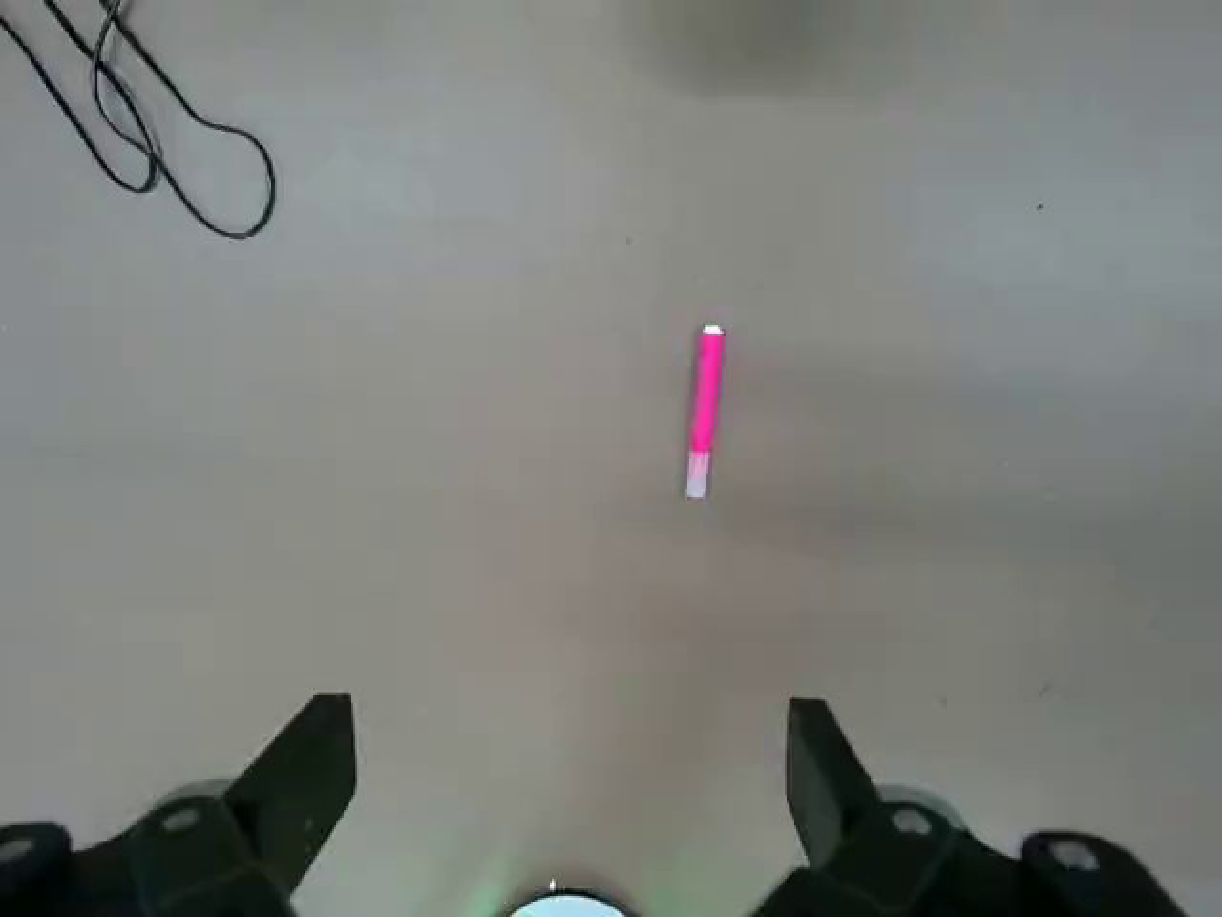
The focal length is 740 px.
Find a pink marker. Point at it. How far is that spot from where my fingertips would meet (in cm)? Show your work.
Where the fingertips would meet: at (575, 709), depth ≈ 15.6 cm
Pink marker: at (711, 335), depth ≈ 55.1 cm
Forward = object depth - fingertip depth = 55.1 - 15.6 = 39.5 cm
Right of the fingertips ≈ 8.0 cm
Down from the fingertips ≈ -15.0 cm
Distance = √(forward² + right² + down²) = √(39.5² + 8.0² + (-15.0)²) = 43.0 cm
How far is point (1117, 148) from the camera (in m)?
0.52
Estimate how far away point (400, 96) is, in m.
0.52
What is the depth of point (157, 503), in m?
0.61
